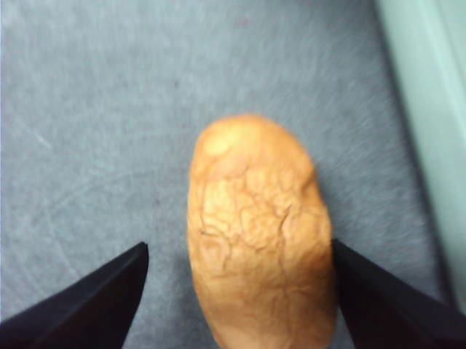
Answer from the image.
What 3D move, in the hand's own frame, puts the fingertips on the potato? Report lengths in m. A rough figure will do.
In gripper coordinates, the offset from the fingertips to the potato is 0.00 metres right, 0.02 metres up and 0.02 metres back.
